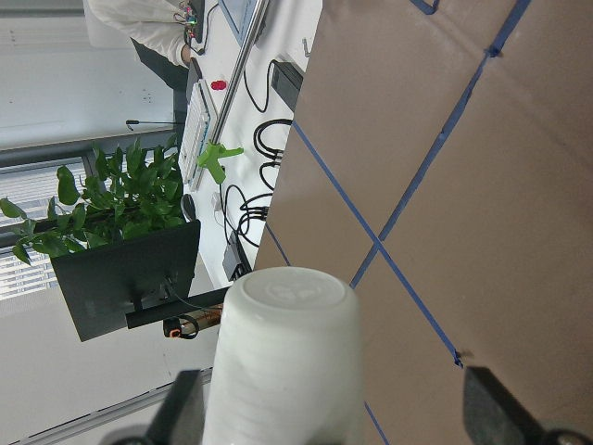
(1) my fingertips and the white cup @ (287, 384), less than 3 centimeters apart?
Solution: yep
